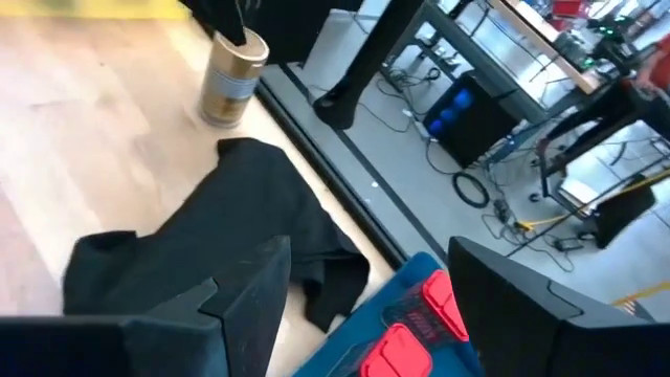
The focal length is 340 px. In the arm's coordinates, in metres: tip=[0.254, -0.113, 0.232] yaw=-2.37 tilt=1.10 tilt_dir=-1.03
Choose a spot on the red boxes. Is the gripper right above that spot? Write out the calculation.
Red boxes: pixel (403, 330)
Spot straight below the gripper: below the picture
Error right in the picture ≈ 0.131 m
Error up in the picture ≈ 0.041 m
Picture right, in the arm's axes = (cos(yaw), sin(yaw)) = (cos(-2.37), sin(-2.37)) = (-0.717, -0.697)
Picture up, in the arm's axes = (-sin(yaw), cos(yaw)) = (0.697, -0.717)
Move = error right · picture right + error up · picture up = 0.131 · (-0.717, -0.697) + 0.041 · (0.697, -0.717) = (-0.065, -0.121) m
Goal = tip + move = (0.254, -0.113) + (-0.065, -0.121) = (0.189, -0.234) m
Length of the move = √((-0.065)² + (-0.121)²) = 0.137 m
Lined up (within 0.02 m)? 0.137 ≥ 0.02, so no
